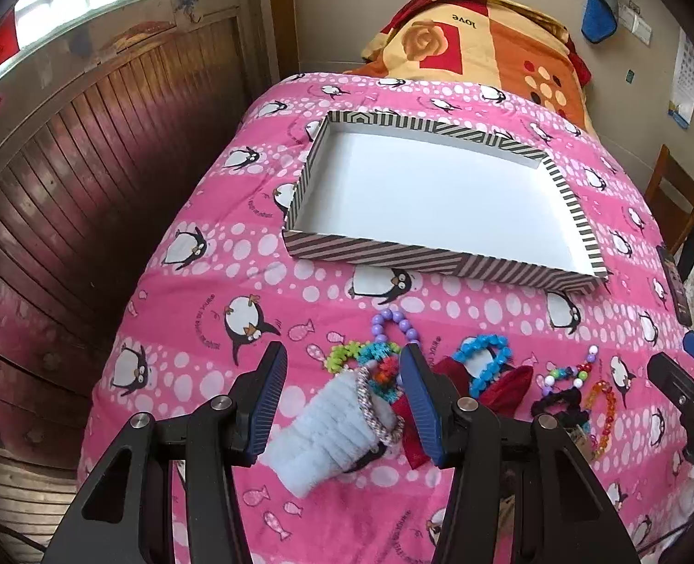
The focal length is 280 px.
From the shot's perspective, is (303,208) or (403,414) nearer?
(403,414)

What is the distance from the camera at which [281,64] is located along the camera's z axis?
0.58m

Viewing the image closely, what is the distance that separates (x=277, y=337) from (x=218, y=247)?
110mm

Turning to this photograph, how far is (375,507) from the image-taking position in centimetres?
14.6

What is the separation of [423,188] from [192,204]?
261 mm

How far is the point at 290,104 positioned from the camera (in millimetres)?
380

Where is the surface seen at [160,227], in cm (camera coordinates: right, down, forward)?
(-31.6, -9.4, 40.3)

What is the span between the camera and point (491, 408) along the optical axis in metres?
0.16

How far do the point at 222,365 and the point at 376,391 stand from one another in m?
0.12

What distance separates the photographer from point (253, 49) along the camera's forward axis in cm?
48.0

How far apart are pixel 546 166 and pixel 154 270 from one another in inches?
20.31

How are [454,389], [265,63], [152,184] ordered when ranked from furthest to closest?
[265,63] > [152,184] > [454,389]

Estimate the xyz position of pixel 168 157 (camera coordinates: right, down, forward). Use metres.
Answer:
(-0.300, -0.210, 0.376)

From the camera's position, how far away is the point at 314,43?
588 millimetres

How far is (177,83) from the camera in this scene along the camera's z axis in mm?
323

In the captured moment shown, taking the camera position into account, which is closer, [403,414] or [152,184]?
[403,414]

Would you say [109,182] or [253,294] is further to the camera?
[109,182]

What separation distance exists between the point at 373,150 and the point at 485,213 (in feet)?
0.52

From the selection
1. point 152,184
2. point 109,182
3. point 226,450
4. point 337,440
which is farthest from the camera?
point 152,184

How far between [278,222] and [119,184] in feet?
0.86

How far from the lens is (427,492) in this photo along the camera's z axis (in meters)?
0.15

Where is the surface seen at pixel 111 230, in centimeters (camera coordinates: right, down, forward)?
(-32.4, -7.2, 28.6)

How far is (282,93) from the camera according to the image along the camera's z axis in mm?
404
